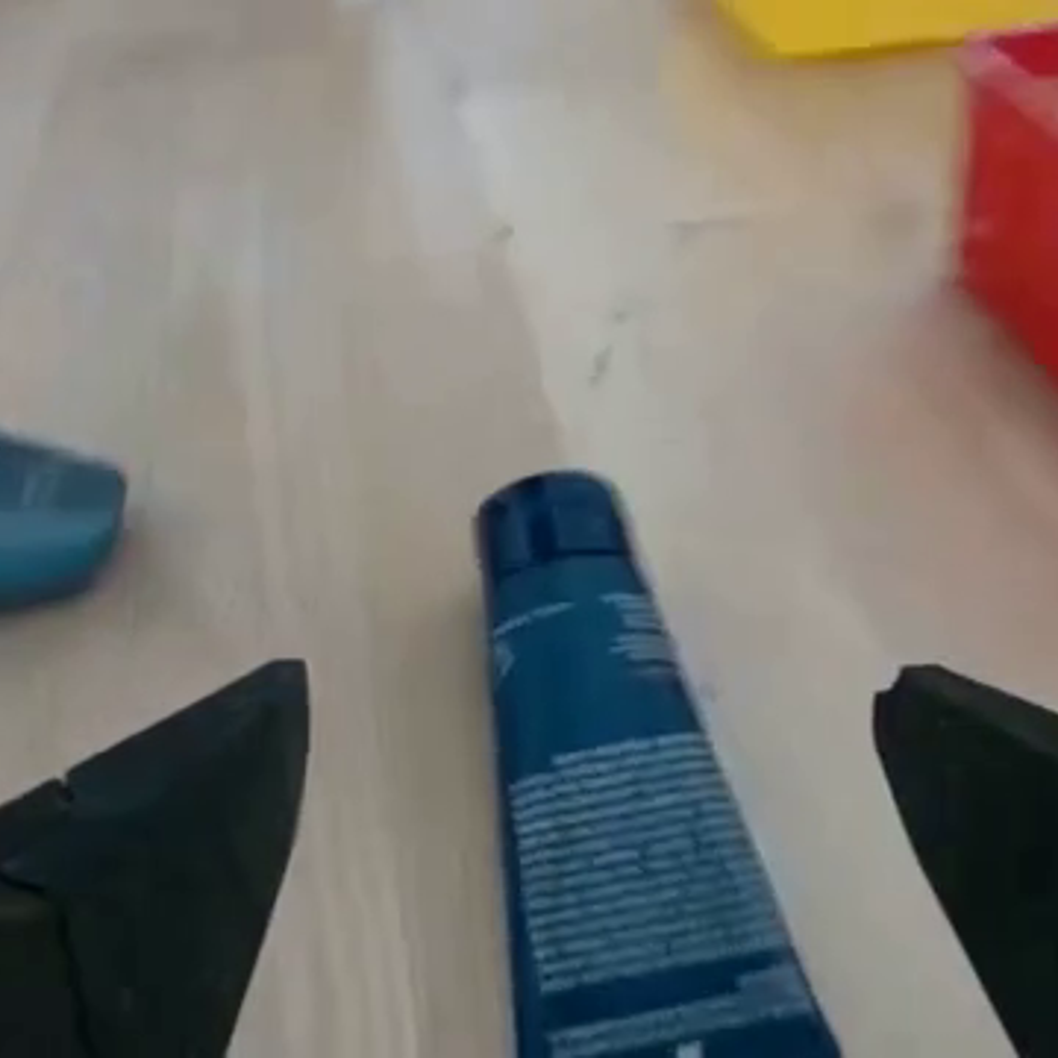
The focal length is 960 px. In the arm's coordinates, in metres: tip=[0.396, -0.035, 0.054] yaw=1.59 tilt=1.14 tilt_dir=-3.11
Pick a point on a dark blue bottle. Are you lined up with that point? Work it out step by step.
Dark blue bottle: at (659, 974)
Spot straight below the gripper: (579, 856)
Offset right in the picture ≈ 0.010 m
Offset up in the picture ≈ -0.016 m
Picture right, in the arm's axes = (cos(yaw), sin(yaw)) = (cos(1.59), sin(1.59)) = (-0.019, 1.000)
Picture up, in the arm's axes = (-sin(yaw), cos(yaw)) = (-1.000, -0.019)
Move = offset right × picture right + offset up × picture up = 0.010 × (-0.019, 1.000) + (-0.016) × (-1.000, -0.019) = (0.016, 0.010) m
New position = tip + move = (0.396, -0.035) + (0.016, 0.010) = (0.412, -0.025) m
Length of the move = √(0.016² + 0.010²) = 0.019 m
Lined up (within 0.02 m)? 0.019 < 0.02, so yes
